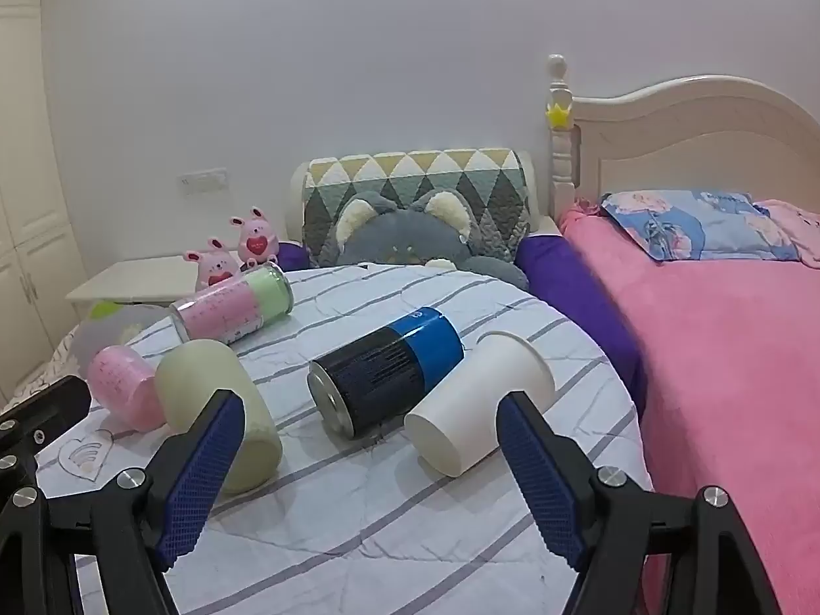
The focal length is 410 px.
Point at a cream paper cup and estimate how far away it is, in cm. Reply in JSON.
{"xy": [450, 427], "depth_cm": 22.4}
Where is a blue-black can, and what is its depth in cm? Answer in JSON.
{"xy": [374, 380], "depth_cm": 28.2}
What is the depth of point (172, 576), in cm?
18.0
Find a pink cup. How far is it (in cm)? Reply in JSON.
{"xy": [118, 374], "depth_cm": 29.8}
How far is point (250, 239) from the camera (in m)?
1.04
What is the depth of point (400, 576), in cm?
18.1
